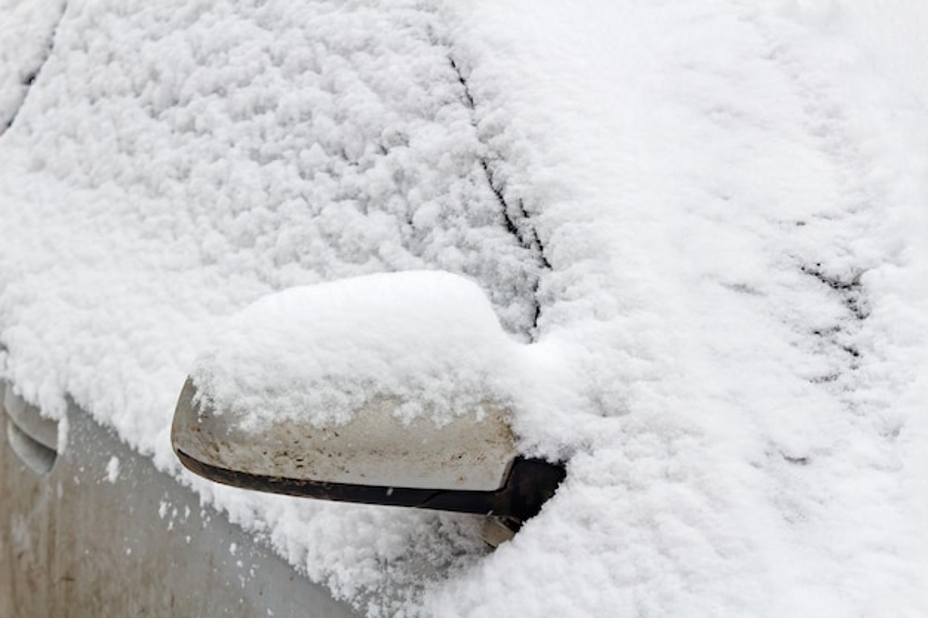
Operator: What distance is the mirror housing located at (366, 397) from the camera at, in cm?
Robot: 104.8 centimetres.
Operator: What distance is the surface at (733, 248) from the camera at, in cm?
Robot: 118.9 centimetres.
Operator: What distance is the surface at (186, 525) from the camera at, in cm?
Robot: 129.9 centimetres.
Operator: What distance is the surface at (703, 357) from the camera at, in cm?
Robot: 113.0 centimetres.
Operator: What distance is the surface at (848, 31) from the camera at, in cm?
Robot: 131.3 centimetres.
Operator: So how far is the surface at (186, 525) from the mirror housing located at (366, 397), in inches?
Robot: 12.3 inches.
